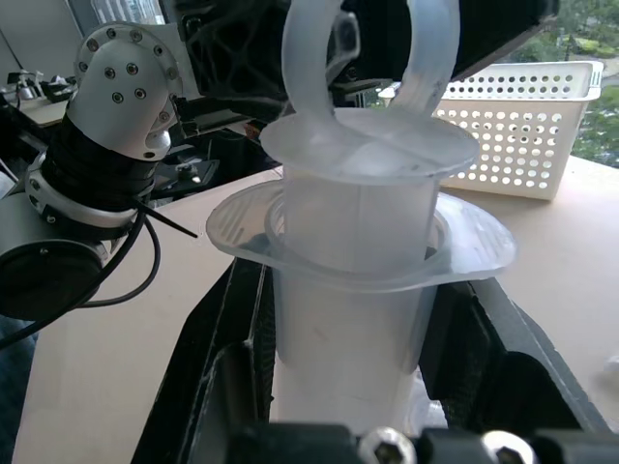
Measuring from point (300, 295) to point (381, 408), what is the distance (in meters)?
0.037

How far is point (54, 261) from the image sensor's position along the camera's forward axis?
224 mm

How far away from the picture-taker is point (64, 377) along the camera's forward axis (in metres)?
0.363

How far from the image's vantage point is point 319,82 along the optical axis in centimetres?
6.2

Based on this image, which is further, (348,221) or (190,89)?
(190,89)

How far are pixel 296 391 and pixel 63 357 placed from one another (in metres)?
0.390

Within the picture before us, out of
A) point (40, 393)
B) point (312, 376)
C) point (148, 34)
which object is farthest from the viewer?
point (40, 393)

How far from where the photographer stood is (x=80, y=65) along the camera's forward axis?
202 mm

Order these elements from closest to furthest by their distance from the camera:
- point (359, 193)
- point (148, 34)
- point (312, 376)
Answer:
point (359, 193)
point (312, 376)
point (148, 34)

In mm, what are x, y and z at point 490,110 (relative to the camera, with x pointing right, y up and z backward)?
(222, 143, -448)

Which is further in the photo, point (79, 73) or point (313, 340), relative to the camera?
point (79, 73)

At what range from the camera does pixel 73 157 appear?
216mm

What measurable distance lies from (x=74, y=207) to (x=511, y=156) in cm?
45.2

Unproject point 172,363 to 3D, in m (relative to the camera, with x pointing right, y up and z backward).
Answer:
(-0.020, -0.021, -0.060)

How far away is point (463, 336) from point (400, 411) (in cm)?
3.5

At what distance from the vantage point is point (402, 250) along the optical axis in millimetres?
65

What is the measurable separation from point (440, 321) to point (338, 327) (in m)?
0.021

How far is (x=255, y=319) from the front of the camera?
0.219 feet

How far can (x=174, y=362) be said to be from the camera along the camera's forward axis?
0.061m

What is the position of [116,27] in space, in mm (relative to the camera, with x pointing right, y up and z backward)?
(-94, 104, -193)

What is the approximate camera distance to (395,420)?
0.304 ft

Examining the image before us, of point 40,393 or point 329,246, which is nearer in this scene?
point 329,246

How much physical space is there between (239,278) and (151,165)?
0.189 m
